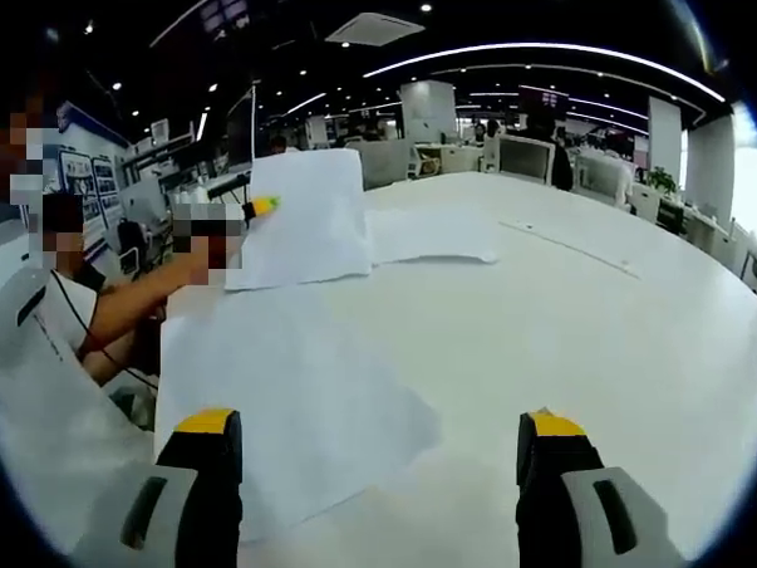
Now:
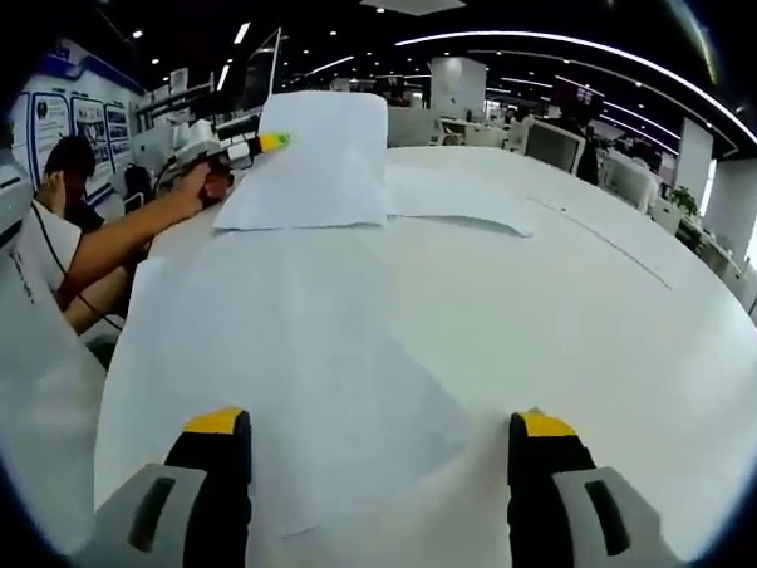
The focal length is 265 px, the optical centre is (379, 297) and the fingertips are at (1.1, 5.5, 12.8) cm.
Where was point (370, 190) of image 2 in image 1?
[355, 243]
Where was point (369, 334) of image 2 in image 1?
[365, 365]
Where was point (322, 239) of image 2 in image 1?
[318, 291]
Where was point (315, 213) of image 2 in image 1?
[309, 268]
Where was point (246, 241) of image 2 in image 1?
[256, 300]
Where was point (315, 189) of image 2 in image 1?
[308, 247]
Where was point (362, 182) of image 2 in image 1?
[346, 237]
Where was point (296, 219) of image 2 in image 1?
[295, 275]
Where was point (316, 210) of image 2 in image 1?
[310, 265]
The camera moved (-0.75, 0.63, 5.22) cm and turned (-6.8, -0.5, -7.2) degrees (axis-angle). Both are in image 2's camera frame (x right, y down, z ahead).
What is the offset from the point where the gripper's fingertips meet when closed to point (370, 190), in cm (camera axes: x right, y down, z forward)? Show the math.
Same point in image 1: (355, 243)
Lens distortion: too large to triangulate
Estimated depth ~ 30.0 cm
Right of the camera ~ -1.0 cm
Down from the camera ~ -12.9 cm
From the fingertips = (right, down, depth) - fingertips = (-1.0, -12.9, 30.0) - (1.1, 5.5, 12.8) = (-2.1, -18.4, 17.2) cm
Would the fingertips close on that exact spot? no
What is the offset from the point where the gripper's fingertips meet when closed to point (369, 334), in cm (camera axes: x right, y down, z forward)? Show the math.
Same point in image 1: (365, 365)
Lens distortion: small
Corrected for the turn = (365, 365) rotated by (6.8, 0.5, 7.2) degrees = (361, 330)
Disparity in x = 361 - 369 = -8 px, too small to triangulate
Estimated depth ~ 15.8 cm
Right of the camera = (x - centre x) * depth / focal length = (369 - 379) * 15.8 / 265 = -0.6 cm
Down from the camera = (y - centre y) * depth / focal length = (334 - 297) * 15.8 / 265 = 2.2 cm
From the fingertips = (right, down, depth) - fingertips = (-0.6, 2.2, 15.8) - (1.1, 5.5, 12.8) = (-1.7, -3.3, 3.0) cm
Would the fingertips close on that exact spot? no
